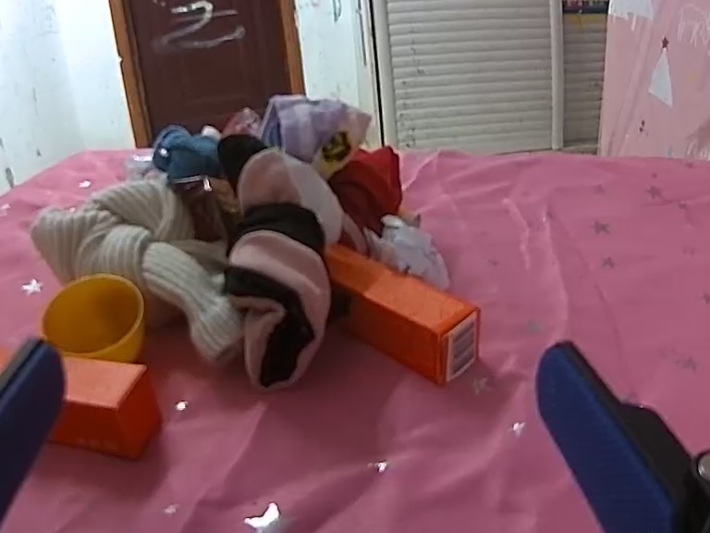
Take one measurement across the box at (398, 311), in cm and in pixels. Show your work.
Actual span ≈ 3.1 cm
Endpoints: (380, 350), (414, 278)
Apparent span = √((414 − 380)² + (350 − 278)²) = 80 px
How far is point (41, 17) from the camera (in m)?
2.452
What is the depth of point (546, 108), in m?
2.188
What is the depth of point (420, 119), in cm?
222.0
